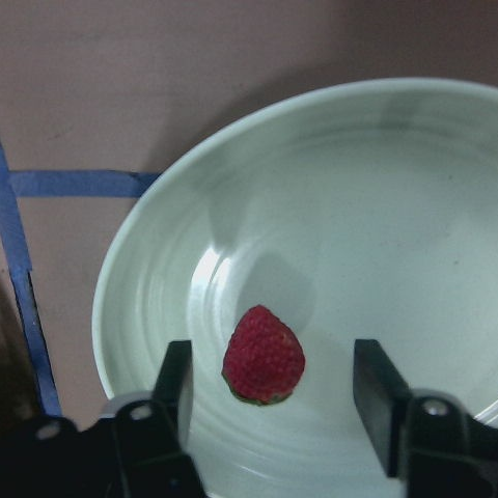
(1) Given the small red strawberry @ (265, 360), is the plate @ (384, 210) down or up from it in the picture?
Solution: Up.
(2) jaws right of the plate @ (384, 210)?
Solution: No.
(3) Which side is the small red strawberry @ (265, 360) on compared to the plate @ (384, 210) in the image, right or left?
Solution: Left.
